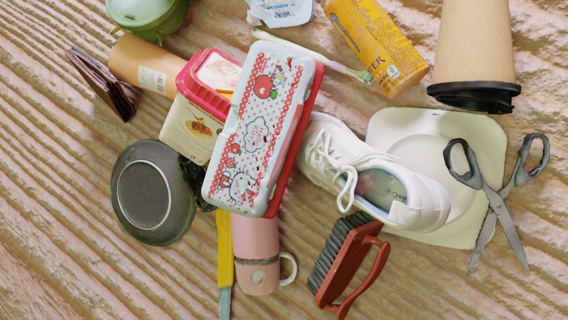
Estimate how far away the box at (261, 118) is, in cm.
58.6
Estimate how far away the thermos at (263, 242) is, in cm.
68.0
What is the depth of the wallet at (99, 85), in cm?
77.7
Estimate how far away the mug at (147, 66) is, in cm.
74.3
